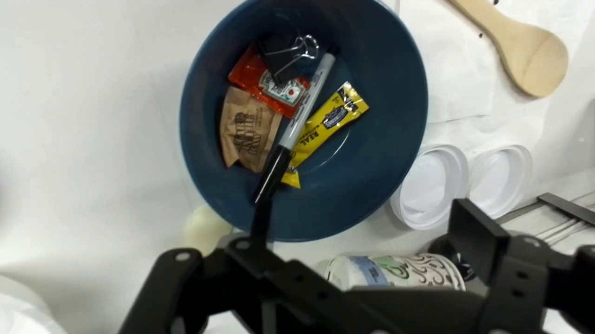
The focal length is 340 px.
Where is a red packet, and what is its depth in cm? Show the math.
Location: (251, 75)
Opposite edges: (238, 62), (299, 100)
Apparent size = √((299 − 238)² + (100 − 62)²) = 72 px
Physical size ≈ 5.5 cm
Distance = focal length × physical size ÷ apparent size = 340 × 5.5 ÷ 72 = 26.0 cm
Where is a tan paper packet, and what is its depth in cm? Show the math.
Location: (251, 121)
Opposite edges: (235, 161), (256, 99)
Apparent size = √((256 − 235)² + (161 − 99)²) = 65 px
Physical size ≈ 5.1 cm
Distance = focal length × physical size ÷ apparent size = 340 × 5.1 ÷ 65 = 26.7 cm
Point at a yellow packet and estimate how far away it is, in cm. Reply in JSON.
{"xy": [341, 109], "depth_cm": 28.4}
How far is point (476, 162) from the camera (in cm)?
38.2
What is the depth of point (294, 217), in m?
0.271
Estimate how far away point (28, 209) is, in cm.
24.4
